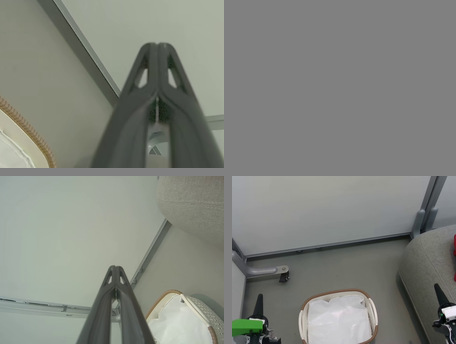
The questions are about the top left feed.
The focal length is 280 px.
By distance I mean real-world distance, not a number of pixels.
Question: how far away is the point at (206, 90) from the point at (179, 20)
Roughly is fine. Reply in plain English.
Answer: About 9 inches, straight-line.

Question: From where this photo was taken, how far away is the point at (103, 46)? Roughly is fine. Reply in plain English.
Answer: Depth: 30 inches.

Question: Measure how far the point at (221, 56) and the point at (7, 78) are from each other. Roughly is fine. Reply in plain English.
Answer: Around 19 inches.

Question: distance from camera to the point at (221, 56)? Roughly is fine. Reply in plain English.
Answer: The camera is 27 inches from the point at (221, 56).

